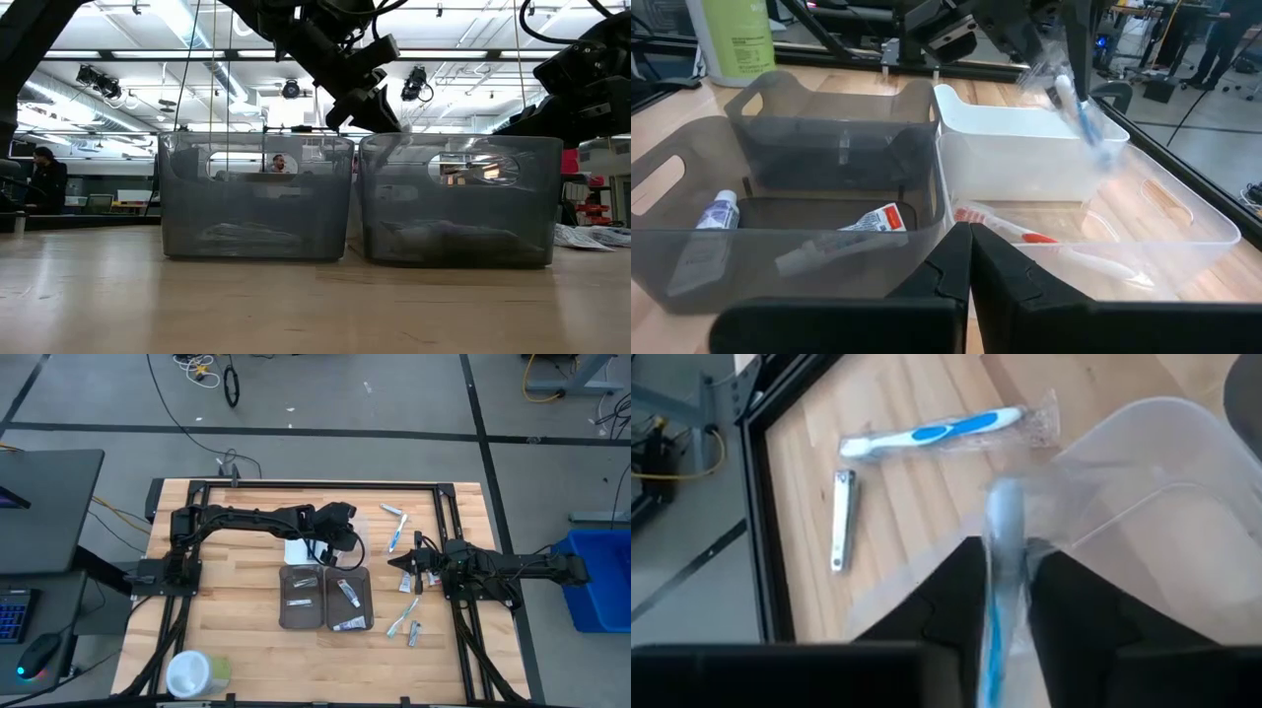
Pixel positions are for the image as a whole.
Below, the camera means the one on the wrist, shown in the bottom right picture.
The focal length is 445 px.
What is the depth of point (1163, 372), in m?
0.248
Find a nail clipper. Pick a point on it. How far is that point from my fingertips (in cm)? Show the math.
Where the fingertips would meet: pixel (1007, 562), depth ≈ 11.0 cm
Nail clipper: pixel (840, 518), depth ≈ 36.1 cm
Ahead = object depth - fingertip depth = 36.1 - 11.0 = 25.1 cm
Right of the fingertips ≈ -11.3 cm
Down from the fingertips ≈ 0.9 cm
Total distance = sqrt(ahead^2 + right^2 + down^2) = sqrt(25.1^2 + (-11.3)^2 + 0.9^2) = 27.5 cm
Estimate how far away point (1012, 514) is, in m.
0.091
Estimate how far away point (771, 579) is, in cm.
38.5
